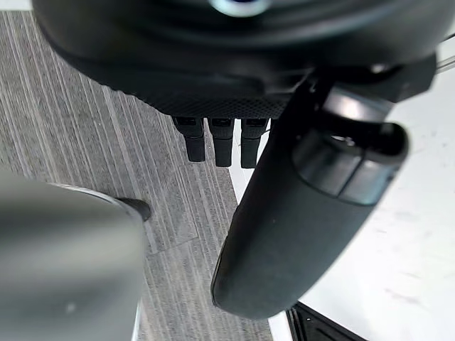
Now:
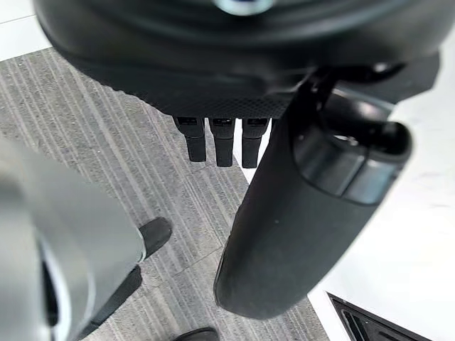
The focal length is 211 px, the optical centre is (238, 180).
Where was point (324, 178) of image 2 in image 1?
on the gripper
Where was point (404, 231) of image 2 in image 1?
[354, 248]
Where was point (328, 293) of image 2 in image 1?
hidden
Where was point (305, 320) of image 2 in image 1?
hidden
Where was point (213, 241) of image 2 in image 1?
[191, 231]
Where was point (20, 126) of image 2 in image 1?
[24, 80]
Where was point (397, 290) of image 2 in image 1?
[339, 293]
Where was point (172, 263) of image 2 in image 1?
[149, 244]
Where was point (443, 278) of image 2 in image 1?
[374, 287]
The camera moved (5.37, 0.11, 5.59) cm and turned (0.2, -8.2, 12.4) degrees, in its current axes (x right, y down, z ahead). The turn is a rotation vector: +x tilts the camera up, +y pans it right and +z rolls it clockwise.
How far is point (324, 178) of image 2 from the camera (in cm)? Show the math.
Same point in image 1: it moves with the camera, so can't triangulate
Estimated depth: about 4.5 cm
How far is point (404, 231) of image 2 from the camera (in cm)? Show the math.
Same point in image 1: (354, 248)
Lens distortion: small
Corrected for the turn = (354, 248) rotated by (-0.2, 8.2, -12.4) degrees = (411, 223)
Disparity in y = 223 - 231 = -8 px, too small to triangulate
Estimated depth: about 25.7 cm
